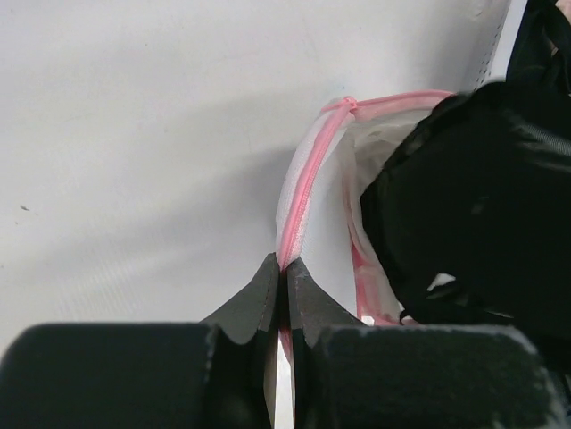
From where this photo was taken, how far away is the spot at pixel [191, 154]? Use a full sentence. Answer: The camera sees the spot at pixel [191, 154] at a depth of 32.5cm.
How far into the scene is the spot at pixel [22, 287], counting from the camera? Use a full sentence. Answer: The distance between the camera and the spot at pixel [22, 287] comes out to 28.5cm.
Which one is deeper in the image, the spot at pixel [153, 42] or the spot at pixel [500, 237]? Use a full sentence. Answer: Between the spot at pixel [500, 237] and the spot at pixel [153, 42], the greater distance from the camera belongs to the spot at pixel [153, 42].
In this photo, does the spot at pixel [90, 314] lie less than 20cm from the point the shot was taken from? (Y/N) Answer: N.
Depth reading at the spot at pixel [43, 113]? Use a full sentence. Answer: The distance between the camera and the spot at pixel [43, 113] comes out to 30.0cm.
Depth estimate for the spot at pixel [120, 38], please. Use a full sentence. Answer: From the lens, the spot at pixel [120, 38] is about 32.0cm away.
